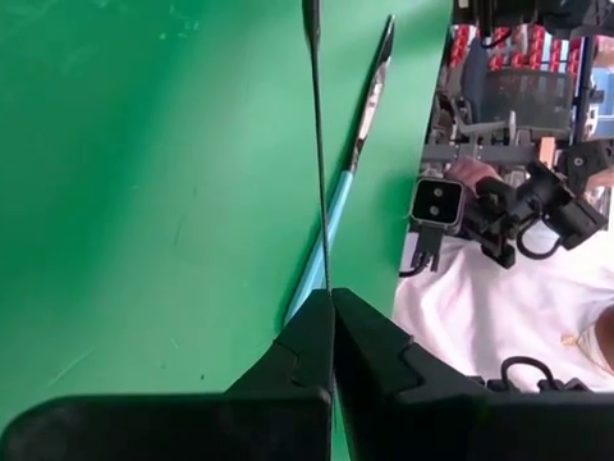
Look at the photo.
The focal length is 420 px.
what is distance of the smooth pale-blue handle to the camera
The camera is 22.3cm from the smooth pale-blue handle.
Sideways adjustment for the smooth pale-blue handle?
I'd say 0.1cm left.
